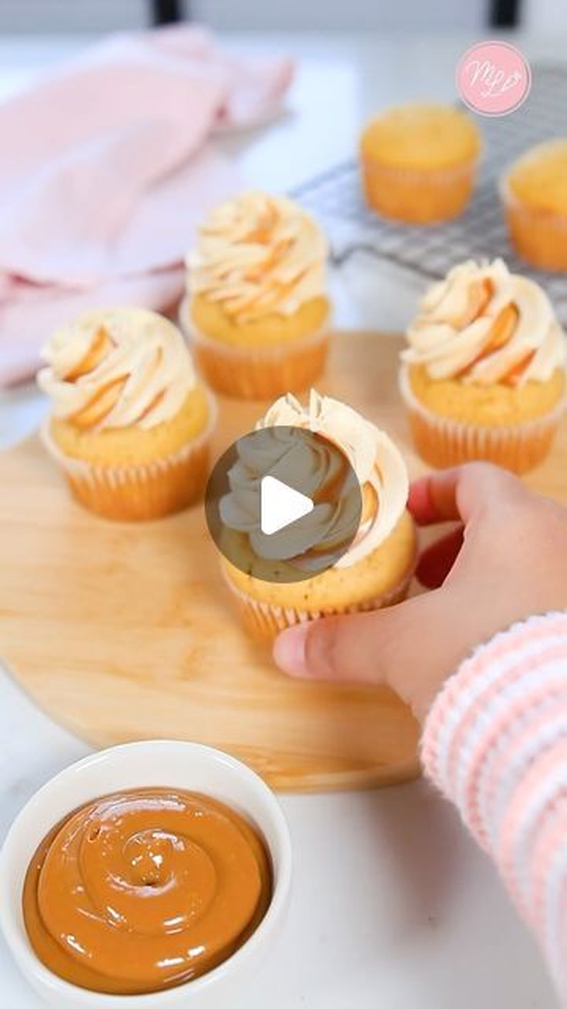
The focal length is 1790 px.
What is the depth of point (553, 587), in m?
0.563
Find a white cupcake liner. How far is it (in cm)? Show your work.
Pixel: (296, 615)
Edge pixels: (241, 614), (407, 593)
Span in the image = sqrt((407 - 241)^2 + (614 - 593)^2) = 167 px
Actual span ≈ 5.9 cm
Depth = focal length * actual span / span in the image = 1790 * 5.9 / 167 = 63.2 cm
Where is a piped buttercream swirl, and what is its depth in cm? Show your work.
Pixel: (320, 481)
Edge pixels: (232, 472), (407, 491)
Span in the image = sqrt((407 - 232)^2 + (491 - 472)^2) = 176 px
Actual span ≈ 6.0 cm
Depth = focal length * actual span / span in the image = 1790 * 6.0 / 176 = 61.0 cm
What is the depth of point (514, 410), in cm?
70.3
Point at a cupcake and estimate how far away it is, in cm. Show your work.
Pixel: (364, 552)
Edge pixels: (270, 637), (361, 417)
Span in the image = sqrt((361 - 270)^2 + (637 - 417)^2) = 238 px
Actual span ≈ 8.2 cm
Depth = focal length * actual span / span in the image = 1790 * 8.2 / 238 = 61.7 cm
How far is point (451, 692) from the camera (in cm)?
53.5
